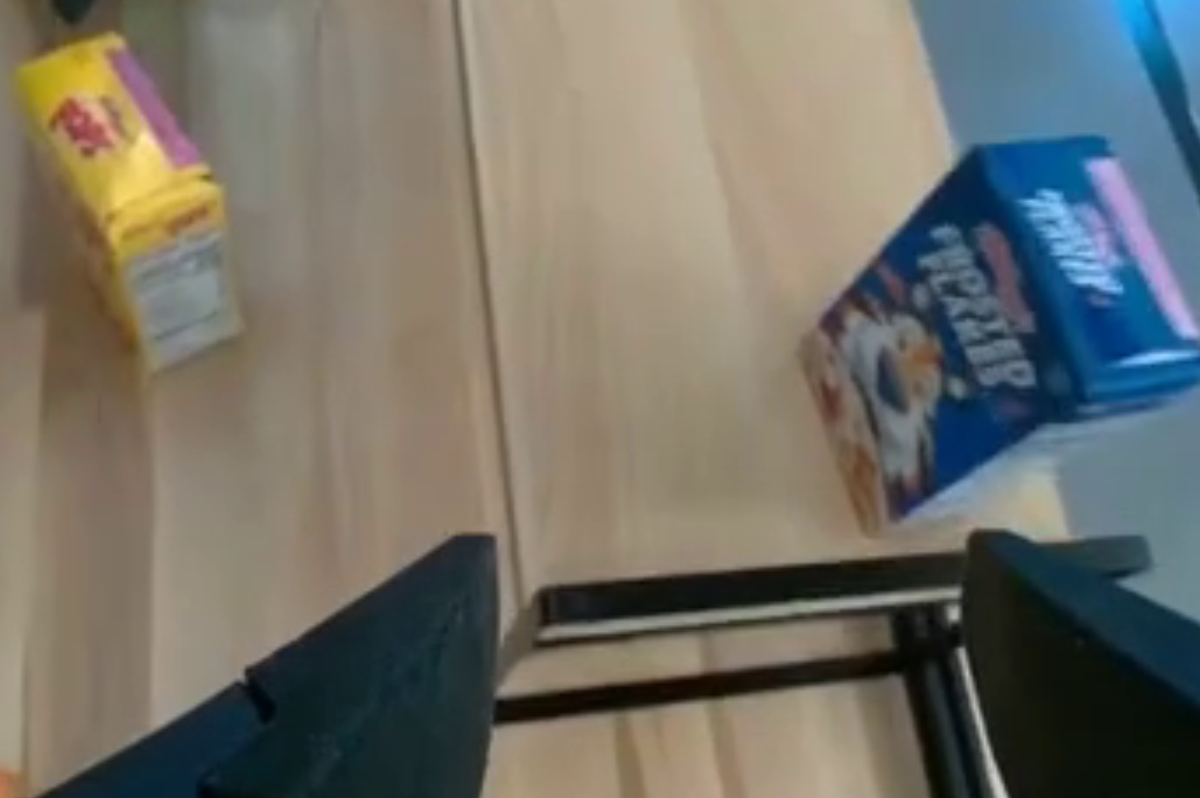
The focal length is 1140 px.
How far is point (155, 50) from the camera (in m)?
0.549
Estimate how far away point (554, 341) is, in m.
0.376
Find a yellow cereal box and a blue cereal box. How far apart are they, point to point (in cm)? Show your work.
Yellow cereal box: pixel (131, 173), depth ≈ 38.1 cm
Blue cereal box: pixel (1009, 334), depth ≈ 29.8 cm
Difference in the image plane ≈ 27.4 cm
Depth difference = 38.1 - 29.8 = 8.3 cm
Distance = sqrt(difference in the image plane^2 + depth difference^2) = sqrt(27.4^2 + 8.3^2) = 28.6 cm
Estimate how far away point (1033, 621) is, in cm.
8.9
